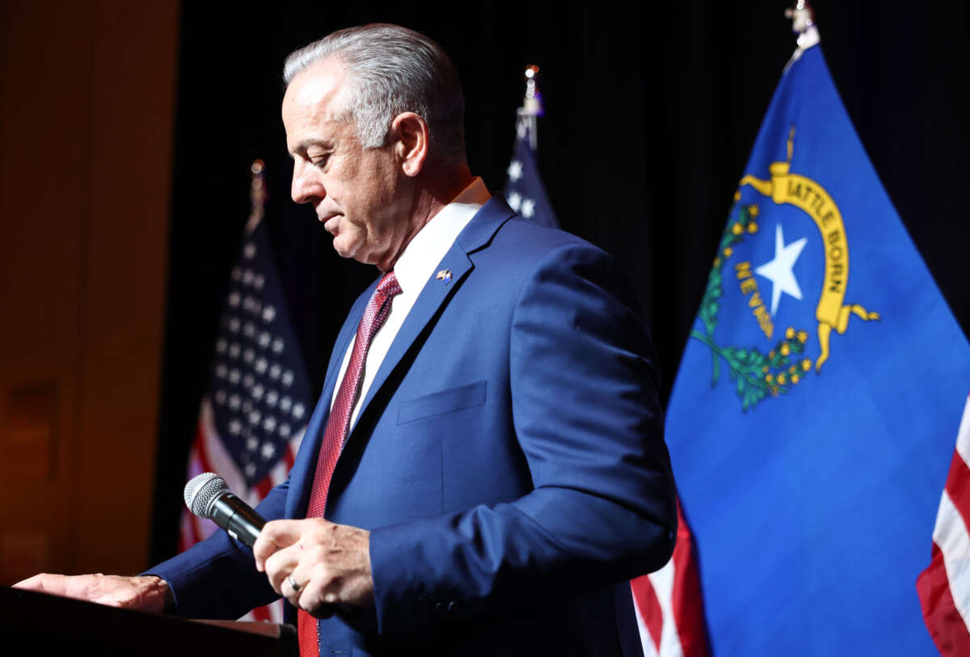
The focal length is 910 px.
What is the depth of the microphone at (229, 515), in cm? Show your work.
Edges: (186, 484), (262, 529)
Actual size parallel to the image plane ≈ 10.5 cm
Size in pixels = √((262 − 186)² + (529 − 484)²) = 88 px
Distance = focal length × actual size ÷ size in pixels = 910 × 10.5 ÷ 88 = 108.6 cm
